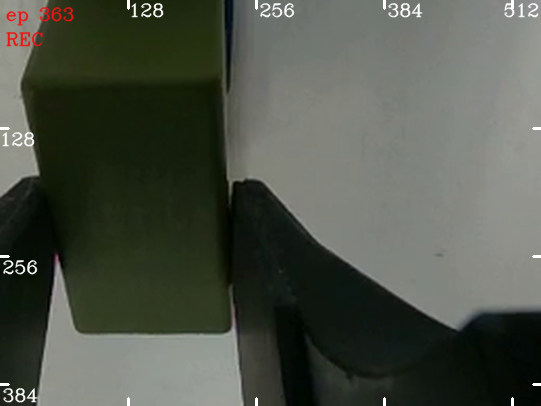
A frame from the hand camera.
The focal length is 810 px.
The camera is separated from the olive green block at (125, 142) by 12 cm.
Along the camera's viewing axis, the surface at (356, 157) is 18 cm out.
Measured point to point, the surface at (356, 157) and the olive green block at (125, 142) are 7 cm apart.
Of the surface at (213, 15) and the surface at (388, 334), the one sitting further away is the surface at (213, 15).
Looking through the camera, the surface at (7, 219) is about 12 cm away.
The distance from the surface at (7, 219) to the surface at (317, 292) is 5 cm.
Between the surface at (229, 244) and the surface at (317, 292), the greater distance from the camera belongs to the surface at (229, 244).
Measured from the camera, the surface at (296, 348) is 8 cm away.
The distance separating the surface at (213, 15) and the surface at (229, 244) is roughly 4 cm.
